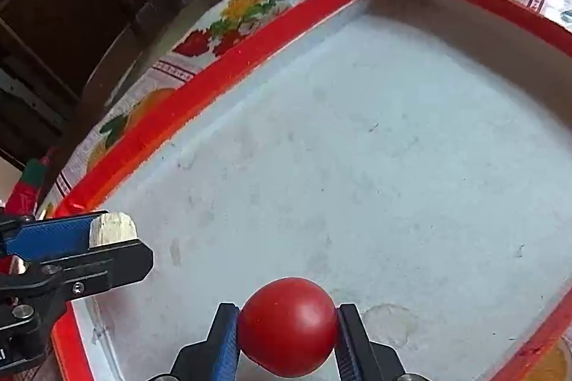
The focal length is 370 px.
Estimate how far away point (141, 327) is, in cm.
17.4
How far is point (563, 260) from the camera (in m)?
0.122
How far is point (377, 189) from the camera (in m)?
0.164
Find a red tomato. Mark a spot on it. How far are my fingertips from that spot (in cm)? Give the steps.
Where the fingertips would meet: at (287, 321), depth ≈ 12.9 cm
Red tomato: at (289, 327), depth ≈ 10.3 cm
Ahead = object depth - fingertip depth = 10.3 - 12.9 = -2.6 cm
Right of the fingertips ≈ 0.0 cm
Down from the fingertips ≈ -0.5 cm
Straight-line distance = √(ahead² + right² + down²) = √((-2.6)² + 0.0² + (-0.5)²) = 2.6 cm
